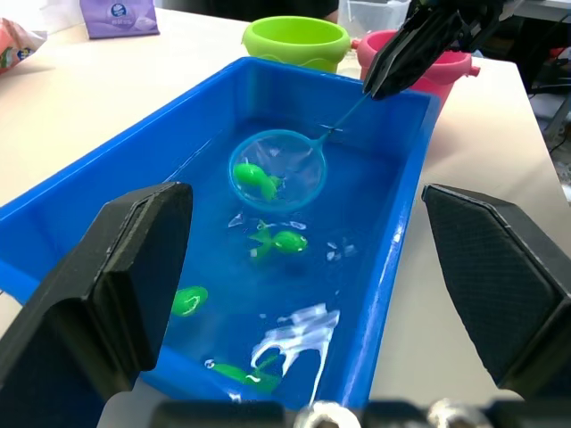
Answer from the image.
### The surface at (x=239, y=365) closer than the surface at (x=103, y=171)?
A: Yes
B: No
A

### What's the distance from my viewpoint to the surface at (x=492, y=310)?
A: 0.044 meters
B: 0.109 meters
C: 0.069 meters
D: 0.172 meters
C

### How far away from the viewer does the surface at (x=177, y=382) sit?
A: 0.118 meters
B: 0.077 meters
A

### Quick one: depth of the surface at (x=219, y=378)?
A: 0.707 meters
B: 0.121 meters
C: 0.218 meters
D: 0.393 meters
B

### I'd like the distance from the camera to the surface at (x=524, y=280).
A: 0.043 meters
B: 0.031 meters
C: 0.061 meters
C

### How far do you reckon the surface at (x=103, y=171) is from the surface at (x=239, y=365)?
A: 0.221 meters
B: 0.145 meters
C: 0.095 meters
B

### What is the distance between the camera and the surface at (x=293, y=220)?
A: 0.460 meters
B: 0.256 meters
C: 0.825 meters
B

